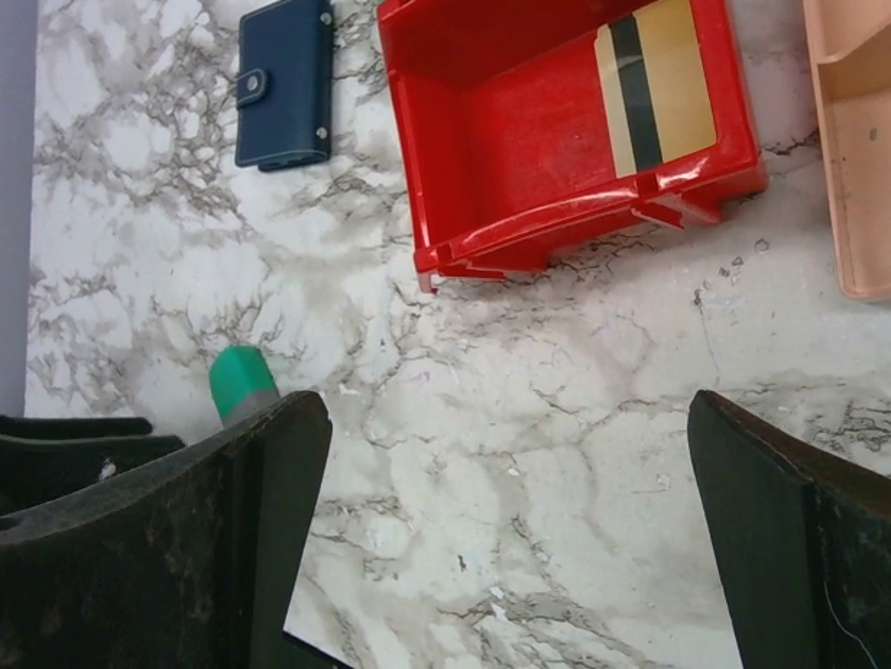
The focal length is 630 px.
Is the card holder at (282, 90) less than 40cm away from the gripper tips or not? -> Yes
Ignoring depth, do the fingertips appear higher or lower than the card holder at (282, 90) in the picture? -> Lower
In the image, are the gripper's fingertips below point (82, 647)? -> No
